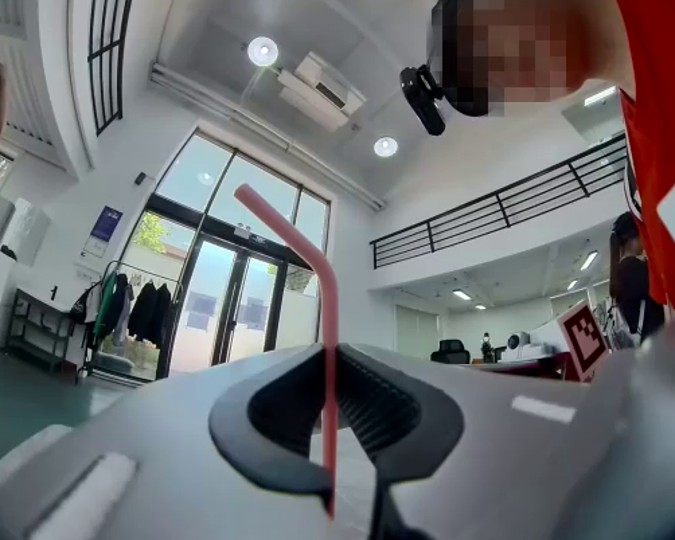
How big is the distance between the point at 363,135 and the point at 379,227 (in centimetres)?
248.7

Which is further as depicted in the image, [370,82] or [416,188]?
[416,188]

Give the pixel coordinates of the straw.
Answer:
(328, 324)

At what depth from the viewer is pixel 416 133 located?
14.522 ft

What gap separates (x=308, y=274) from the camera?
13.555 feet

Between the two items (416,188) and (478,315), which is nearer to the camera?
(416,188)

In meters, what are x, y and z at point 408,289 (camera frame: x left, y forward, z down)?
(-1.967, 5.543, 0.565)

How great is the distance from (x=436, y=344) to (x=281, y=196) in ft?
23.225

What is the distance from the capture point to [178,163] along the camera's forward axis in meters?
2.625

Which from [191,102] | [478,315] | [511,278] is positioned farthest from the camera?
[478,315]

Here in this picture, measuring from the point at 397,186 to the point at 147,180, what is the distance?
18.033 feet

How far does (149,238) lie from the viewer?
2248mm

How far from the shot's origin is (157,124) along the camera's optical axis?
2.135 m

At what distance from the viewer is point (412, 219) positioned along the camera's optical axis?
14.931 feet

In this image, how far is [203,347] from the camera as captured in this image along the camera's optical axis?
101.17 inches

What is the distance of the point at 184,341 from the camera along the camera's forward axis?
2401 mm

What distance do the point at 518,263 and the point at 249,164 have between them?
6.000 m

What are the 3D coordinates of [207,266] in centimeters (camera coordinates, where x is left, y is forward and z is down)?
(201.2, 283.0, -1.6)
